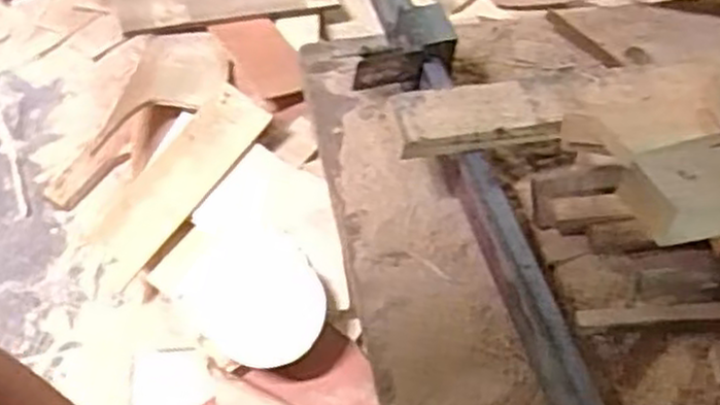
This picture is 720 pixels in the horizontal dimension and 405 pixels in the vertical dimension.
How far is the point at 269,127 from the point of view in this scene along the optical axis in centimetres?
148.5

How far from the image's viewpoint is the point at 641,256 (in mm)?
692

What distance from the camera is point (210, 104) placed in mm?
1527

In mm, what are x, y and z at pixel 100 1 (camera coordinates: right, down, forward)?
(-582, -450, 1821)

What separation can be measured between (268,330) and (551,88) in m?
0.757

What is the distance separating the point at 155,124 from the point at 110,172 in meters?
0.127

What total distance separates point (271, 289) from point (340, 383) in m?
0.197

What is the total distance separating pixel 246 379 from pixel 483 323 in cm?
71.4

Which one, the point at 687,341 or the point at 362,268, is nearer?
the point at 687,341

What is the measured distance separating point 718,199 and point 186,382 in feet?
3.491

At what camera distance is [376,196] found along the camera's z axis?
766 millimetres

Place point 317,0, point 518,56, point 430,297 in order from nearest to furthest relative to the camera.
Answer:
1. point 430,297
2. point 518,56
3. point 317,0

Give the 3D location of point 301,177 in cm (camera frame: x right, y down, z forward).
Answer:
(-10.5, -4.4, 144.3)

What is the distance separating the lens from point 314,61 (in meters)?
0.853

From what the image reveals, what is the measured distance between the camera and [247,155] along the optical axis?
1.463 meters

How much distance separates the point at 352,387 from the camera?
4.316 feet

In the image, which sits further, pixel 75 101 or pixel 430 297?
pixel 75 101

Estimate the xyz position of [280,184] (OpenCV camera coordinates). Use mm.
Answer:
(-141, -31, 1428)

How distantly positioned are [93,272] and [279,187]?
0.395m

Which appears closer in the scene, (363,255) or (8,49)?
(363,255)

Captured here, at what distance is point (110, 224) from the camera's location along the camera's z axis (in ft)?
4.994

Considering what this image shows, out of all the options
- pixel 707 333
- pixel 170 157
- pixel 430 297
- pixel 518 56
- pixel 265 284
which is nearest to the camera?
pixel 707 333

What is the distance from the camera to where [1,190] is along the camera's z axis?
5.218 ft
